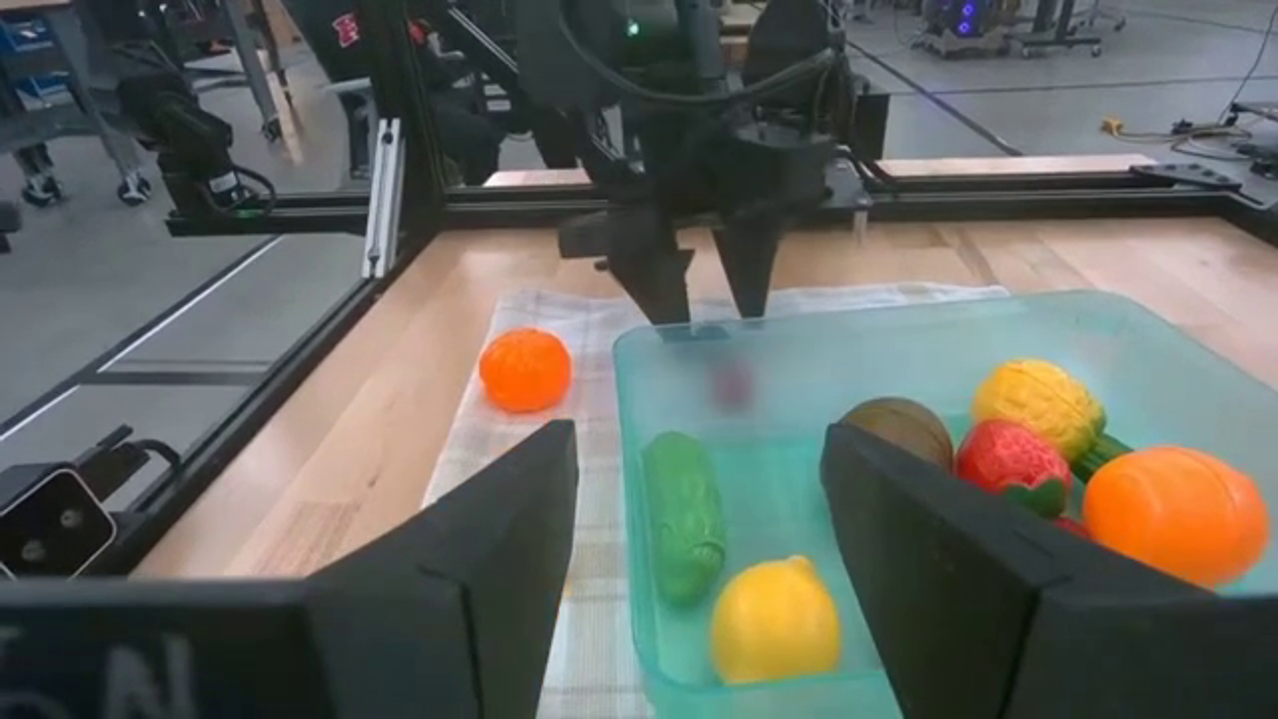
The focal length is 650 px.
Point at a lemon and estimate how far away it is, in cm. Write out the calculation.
Pixel: (775, 614)
Endpoints: (710, 629), (833, 611)
Size in pixels = sqrt((833 - 710)**2 + (629 - 611)**2) = 124 px
Physical size ~ 4.1 cm
Distance from the camera = focal length * physical size / size in pixels = 650 * 4.1 / 124 = 21.5 cm
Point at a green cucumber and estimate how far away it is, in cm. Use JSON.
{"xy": [681, 514], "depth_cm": 26.7}
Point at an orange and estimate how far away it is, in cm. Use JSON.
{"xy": [1179, 508], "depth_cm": 22.9}
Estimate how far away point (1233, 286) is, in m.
0.46
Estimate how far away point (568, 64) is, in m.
0.31
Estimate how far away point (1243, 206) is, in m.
0.53
